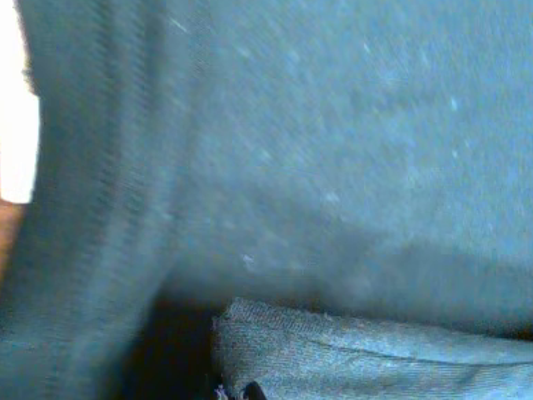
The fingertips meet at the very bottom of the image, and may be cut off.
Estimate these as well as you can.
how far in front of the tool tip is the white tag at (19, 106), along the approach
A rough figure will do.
39 mm
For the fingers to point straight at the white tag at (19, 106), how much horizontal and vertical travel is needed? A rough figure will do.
left by 50 mm, then up by 54 mm
